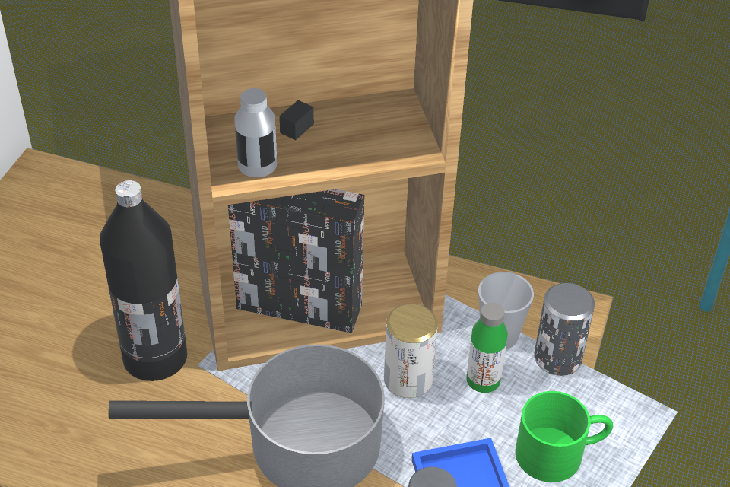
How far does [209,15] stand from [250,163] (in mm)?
179

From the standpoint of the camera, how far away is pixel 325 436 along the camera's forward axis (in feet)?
5.18

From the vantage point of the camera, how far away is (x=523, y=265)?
2665mm

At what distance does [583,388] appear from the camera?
5.407 feet

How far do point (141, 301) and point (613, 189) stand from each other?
1.58 metres

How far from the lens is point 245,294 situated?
1689 mm

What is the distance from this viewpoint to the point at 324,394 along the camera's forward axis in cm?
162.8

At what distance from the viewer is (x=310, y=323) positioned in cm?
169.7

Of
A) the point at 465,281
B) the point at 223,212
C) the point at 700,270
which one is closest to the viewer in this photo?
the point at 223,212

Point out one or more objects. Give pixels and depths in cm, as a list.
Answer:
- can (563, 329): 159.0 cm

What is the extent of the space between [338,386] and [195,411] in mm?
217

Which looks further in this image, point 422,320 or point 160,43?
point 160,43

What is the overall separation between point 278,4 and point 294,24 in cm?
3.6

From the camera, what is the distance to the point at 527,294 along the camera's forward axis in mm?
1665

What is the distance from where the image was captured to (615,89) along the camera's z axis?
310.9 centimetres

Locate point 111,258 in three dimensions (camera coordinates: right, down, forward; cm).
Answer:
(-30.9, 1.8, 148.7)

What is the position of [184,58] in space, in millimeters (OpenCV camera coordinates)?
(-191, -195, 1290)

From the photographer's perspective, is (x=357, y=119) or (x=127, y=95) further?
(x=127, y=95)
